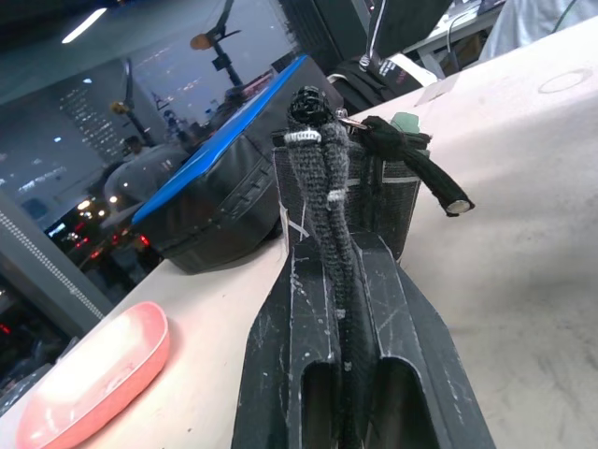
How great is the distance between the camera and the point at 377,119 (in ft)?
0.378

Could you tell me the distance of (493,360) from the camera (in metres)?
0.176

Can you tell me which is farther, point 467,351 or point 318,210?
point 467,351

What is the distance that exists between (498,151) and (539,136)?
0.033m

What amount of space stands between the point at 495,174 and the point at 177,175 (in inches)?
13.56

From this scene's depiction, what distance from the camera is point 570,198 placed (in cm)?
23.4

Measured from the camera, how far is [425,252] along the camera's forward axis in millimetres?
269

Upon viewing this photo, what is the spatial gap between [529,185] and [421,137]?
0.170 metres

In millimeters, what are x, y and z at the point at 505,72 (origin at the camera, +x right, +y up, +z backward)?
(269, 200, -475)

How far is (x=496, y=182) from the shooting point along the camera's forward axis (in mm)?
291

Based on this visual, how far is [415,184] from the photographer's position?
133mm

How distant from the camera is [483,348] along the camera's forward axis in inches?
7.23

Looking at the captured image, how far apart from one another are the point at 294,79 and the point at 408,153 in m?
0.464

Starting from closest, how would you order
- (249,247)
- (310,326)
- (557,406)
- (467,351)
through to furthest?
(310,326) < (557,406) < (467,351) < (249,247)

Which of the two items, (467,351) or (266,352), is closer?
(266,352)

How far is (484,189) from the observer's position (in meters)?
0.292

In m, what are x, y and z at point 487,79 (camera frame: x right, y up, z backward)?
(0.252, 0.197, -0.490)

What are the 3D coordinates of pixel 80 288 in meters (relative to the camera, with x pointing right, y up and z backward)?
(-0.429, -0.121, -0.729)

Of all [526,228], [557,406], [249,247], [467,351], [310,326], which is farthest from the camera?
[249,247]

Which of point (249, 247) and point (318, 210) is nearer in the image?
point (318, 210)

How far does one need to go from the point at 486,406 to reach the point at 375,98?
27.87 inches

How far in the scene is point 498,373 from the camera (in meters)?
0.170

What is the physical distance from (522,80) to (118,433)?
54.2cm
